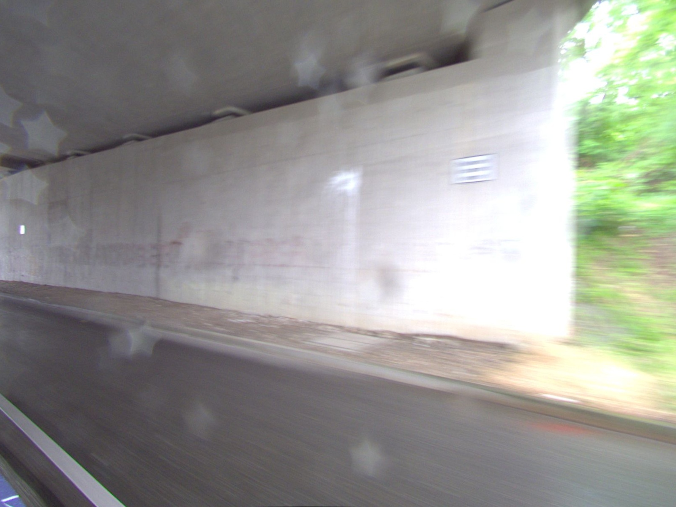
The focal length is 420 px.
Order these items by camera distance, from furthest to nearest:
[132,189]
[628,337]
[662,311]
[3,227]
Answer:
[3,227]
[132,189]
[662,311]
[628,337]

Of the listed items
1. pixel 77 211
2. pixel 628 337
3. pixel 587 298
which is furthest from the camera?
pixel 77 211

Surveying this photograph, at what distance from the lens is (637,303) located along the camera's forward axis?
22.5 ft

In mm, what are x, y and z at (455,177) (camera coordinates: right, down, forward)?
(1948, -1229, 7180)

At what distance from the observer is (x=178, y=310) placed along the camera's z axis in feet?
36.6

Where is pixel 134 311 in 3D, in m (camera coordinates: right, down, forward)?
(-5.44, 1.50, 10.90)

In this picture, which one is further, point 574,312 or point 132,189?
point 132,189

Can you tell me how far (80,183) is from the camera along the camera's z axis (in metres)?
17.1

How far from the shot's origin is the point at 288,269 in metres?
9.60

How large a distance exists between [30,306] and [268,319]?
29.6 ft

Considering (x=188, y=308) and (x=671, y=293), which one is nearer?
(x=671, y=293)

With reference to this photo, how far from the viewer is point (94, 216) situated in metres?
16.2

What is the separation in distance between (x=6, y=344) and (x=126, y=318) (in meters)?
2.49

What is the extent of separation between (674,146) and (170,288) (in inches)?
599

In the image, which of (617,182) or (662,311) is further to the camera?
(617,182)

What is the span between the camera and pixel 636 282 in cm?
746

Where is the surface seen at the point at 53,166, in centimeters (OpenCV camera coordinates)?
(-1624, -483, 2294)

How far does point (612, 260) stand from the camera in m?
8.27

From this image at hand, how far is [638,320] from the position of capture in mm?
6352

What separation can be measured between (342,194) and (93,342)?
13.1 metres

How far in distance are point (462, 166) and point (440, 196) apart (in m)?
0.59

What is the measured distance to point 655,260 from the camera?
7884mm

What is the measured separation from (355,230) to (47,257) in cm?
1807
